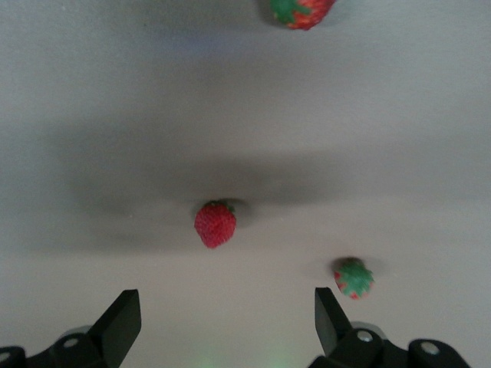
For a 1.3 cm opening, is the red strawberry at pixel (215, 218) narrow enough?
Nope
